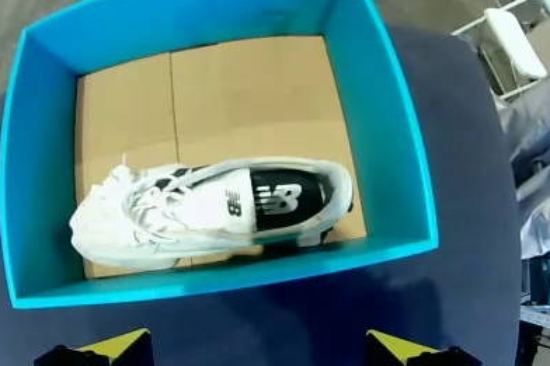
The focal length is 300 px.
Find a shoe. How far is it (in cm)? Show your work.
Location: (157, 216)
Opposite edges: (209, 165), (213, 252)
Size in pixels = sqrt((213 - 209)^2 + (252 - 165)^2) = 87 px
Physical size ≈ 7.2 cm
Distance = focal length * physical size / size in pixels = 300 * 7.2 / 87 = 24.8 cm
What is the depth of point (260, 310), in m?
0.339
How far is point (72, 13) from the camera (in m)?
0.201
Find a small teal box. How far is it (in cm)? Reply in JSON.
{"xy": [206, 6], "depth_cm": 26.0}
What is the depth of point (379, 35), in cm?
21.4
